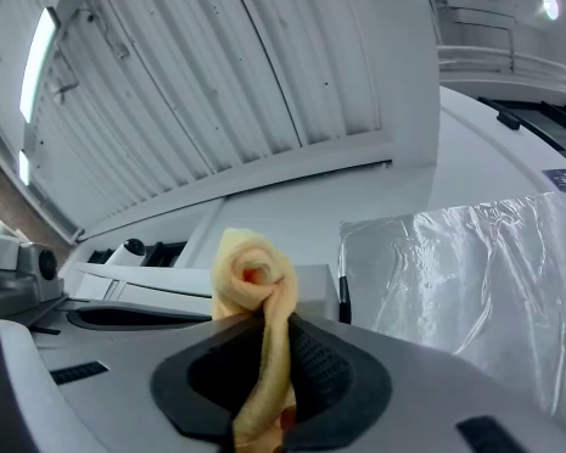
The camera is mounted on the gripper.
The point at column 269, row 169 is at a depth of 110 cm.
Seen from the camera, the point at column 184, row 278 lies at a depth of 18 cm.
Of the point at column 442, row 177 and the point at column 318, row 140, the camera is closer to the point at column 442, row 177.
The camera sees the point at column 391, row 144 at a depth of 83 cm.
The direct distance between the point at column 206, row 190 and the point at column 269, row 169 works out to 54 cm.
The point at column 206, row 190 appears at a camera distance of 130 cm.
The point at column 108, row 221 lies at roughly 223 cm from the camera.
